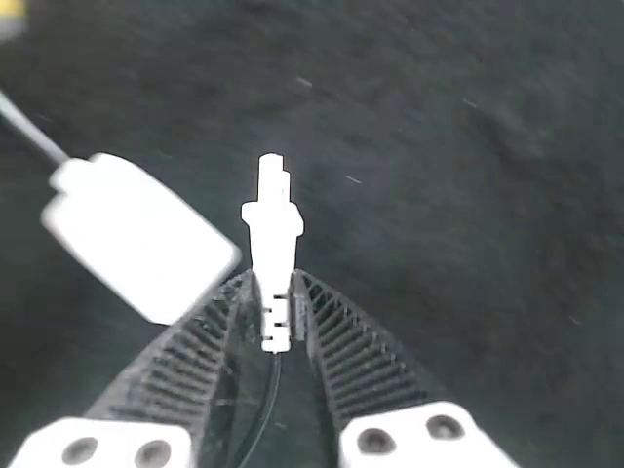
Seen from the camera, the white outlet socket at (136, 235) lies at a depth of 13.0 cm.
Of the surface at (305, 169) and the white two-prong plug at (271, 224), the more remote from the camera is the surface at (305, 169).
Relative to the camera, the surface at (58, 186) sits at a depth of 14.5 cm.
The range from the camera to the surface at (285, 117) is 15.1 cm.
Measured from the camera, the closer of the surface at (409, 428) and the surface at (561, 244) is the surface at (409, 428).
